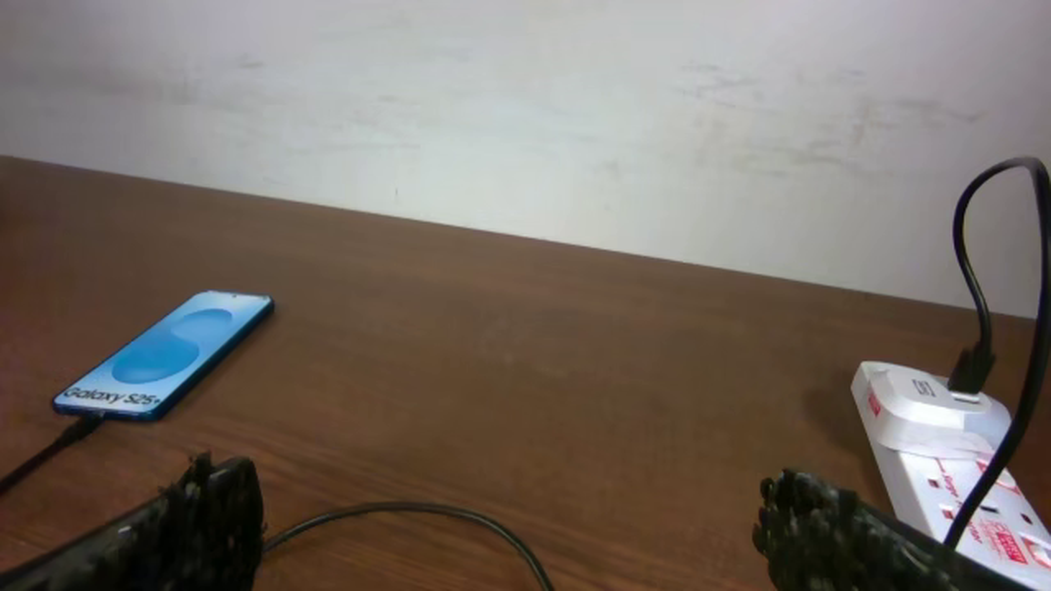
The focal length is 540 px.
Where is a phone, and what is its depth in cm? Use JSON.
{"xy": [133, 388], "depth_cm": 36.2}
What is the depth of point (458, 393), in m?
0.387
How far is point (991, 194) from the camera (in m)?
0.501
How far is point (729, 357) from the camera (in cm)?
44.6
